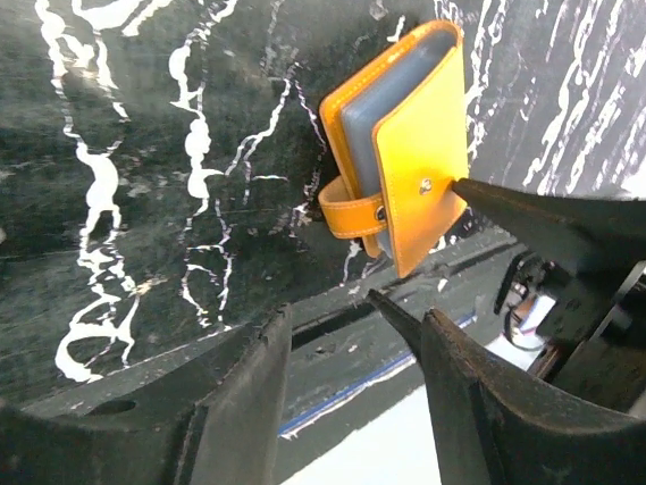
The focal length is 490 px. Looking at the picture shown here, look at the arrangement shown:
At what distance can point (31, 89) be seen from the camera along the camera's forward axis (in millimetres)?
132

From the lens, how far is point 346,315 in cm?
30.1

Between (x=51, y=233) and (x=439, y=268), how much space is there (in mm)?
272

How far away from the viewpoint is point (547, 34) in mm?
305

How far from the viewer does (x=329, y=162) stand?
0.728 feet

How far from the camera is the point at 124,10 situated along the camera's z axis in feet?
0.453

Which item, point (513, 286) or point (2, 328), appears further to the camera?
point (513, 286)

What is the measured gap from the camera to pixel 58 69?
0.134 metres

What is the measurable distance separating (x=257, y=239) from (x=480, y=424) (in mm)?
153

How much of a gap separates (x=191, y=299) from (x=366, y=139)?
0.096 meters

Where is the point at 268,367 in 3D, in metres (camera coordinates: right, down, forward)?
(-0.012, 0.029, 0.114)

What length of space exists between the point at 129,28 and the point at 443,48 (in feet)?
0.430

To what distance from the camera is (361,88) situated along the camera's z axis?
0.201 metres

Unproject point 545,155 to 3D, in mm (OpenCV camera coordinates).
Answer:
(185, -72, 394)

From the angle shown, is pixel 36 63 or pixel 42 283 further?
pixel 42 283

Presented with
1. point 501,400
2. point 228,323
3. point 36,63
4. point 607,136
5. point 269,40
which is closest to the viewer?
point 501,400

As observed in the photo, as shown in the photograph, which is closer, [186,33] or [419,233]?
[186,33]

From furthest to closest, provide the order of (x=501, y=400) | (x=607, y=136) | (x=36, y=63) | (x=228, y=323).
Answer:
(x=607, y=136), (x=228, y=323), (x=36, y=63), (x=501, y=400)

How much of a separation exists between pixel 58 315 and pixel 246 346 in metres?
0.093

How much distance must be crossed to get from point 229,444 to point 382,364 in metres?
0.296

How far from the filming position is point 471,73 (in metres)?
0.265

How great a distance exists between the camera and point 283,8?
6.69 inches

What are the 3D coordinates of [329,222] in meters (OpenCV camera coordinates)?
(0.004, -0.009, 0.226)
